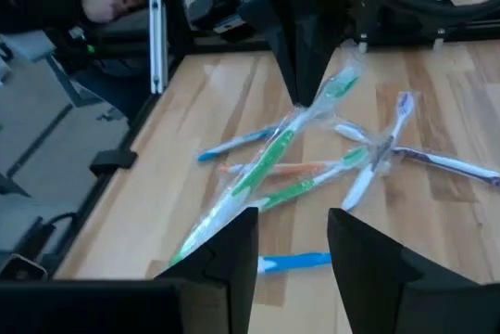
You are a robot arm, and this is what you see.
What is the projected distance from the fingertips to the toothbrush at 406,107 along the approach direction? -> Approx. 28.1 cm.
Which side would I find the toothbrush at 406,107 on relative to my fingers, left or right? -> Right.
